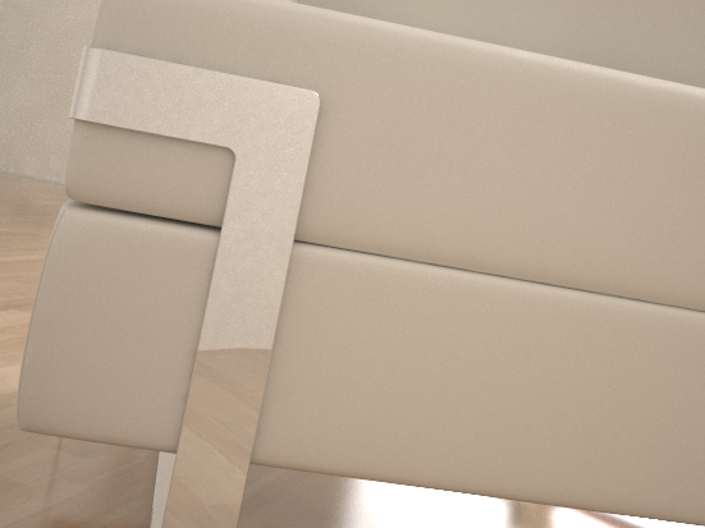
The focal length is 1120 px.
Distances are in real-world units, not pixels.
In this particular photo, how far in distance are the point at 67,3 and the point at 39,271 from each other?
3419 mm

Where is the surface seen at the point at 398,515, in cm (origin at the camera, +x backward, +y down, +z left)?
(-155, 33, -6)

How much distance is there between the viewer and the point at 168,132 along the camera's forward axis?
36.7 inches

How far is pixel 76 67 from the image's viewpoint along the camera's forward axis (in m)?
6.01

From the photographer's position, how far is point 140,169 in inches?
37.0

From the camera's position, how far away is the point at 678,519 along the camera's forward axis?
3.42ft

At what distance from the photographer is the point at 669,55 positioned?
114 cm

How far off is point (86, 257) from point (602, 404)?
0.47 meters

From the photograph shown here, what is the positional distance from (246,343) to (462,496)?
0.81 m

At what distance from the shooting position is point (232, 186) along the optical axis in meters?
0.95

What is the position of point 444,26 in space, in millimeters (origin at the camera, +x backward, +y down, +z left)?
(-1108, -239, -93)

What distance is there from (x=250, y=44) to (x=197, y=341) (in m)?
0.25

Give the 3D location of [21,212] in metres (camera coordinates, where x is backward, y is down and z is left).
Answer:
(-4.29, -0.20, 1.24)

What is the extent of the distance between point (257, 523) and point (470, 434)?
1.62ft

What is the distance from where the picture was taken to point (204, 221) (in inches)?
37.7

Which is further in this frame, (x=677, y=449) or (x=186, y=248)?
(x=677, y=449)

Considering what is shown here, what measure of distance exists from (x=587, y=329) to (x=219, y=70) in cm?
40

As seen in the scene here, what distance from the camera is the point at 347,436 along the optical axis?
99 centimetres

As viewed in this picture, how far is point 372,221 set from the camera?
0.97m

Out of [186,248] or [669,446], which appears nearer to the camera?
[186,248]

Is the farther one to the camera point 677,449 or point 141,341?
point 677,449
